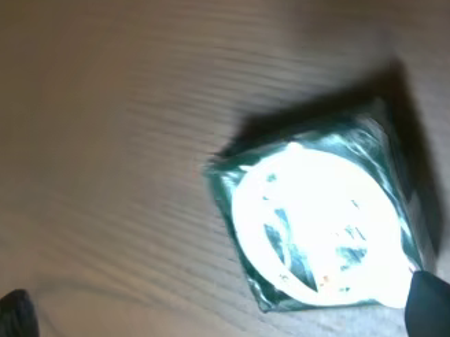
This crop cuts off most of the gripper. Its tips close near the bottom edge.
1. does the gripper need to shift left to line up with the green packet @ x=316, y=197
no
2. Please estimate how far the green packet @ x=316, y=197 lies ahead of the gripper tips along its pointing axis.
Approx. 5.0cm.
